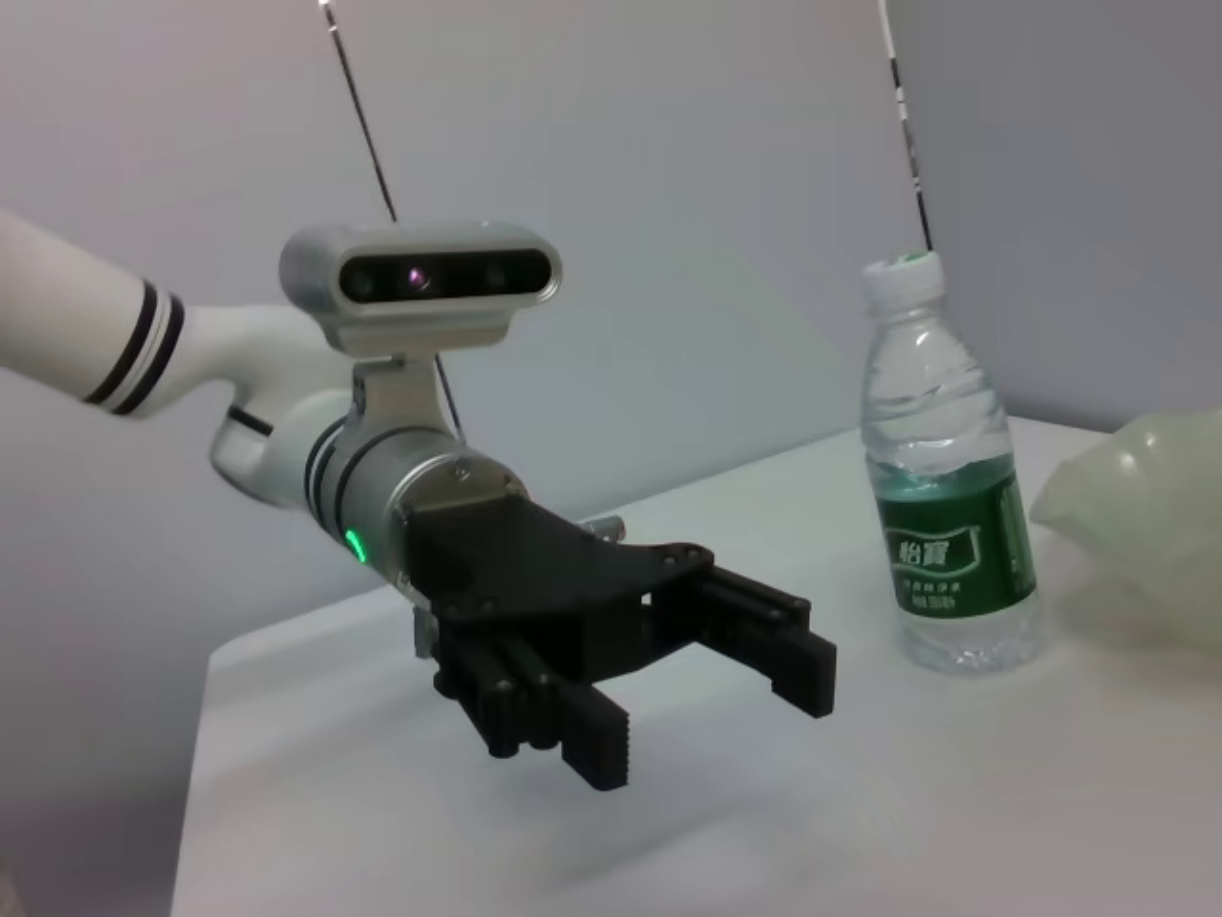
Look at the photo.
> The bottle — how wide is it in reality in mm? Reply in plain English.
The bottle is approximately 58 mm in width.
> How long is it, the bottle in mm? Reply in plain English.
Based on the photo, the length of the bottle is estimated at 180 mm.
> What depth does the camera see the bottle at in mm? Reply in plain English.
Looking through the camera, the bottle is about 473 mm away.
